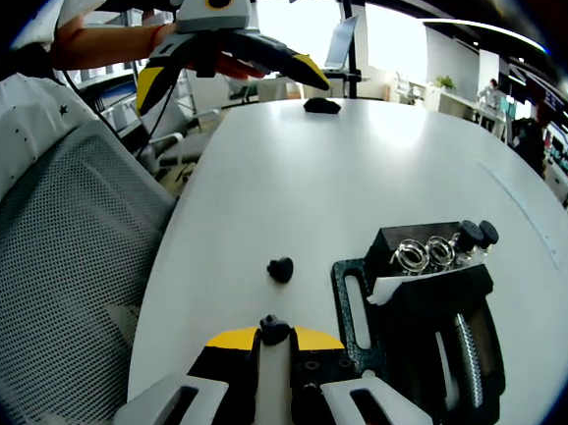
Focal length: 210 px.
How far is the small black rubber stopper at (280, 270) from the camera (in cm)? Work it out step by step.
Actual size ≈ 1.9 cm
Edges: (267, 270), (293, 270)
Apparent size = 293 - 267 = 26 px
Distance = focal length × actual size / apparent size = 210 × 1.9 / 26 = 15.3 cm
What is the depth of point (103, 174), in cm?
17.1
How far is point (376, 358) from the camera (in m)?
0.098
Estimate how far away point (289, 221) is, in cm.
19.7
